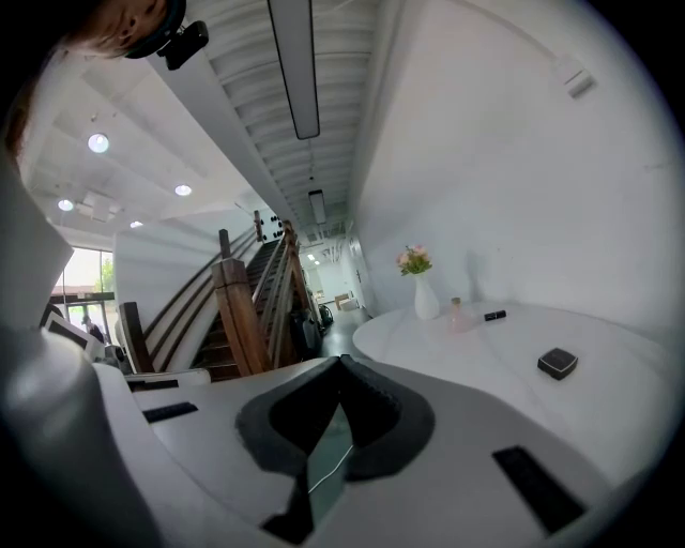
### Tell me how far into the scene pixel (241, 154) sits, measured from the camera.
115cm

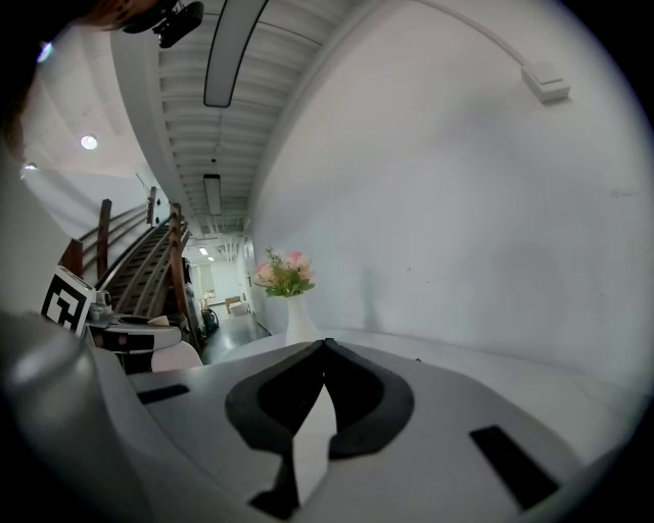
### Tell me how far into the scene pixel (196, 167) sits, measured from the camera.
148cm

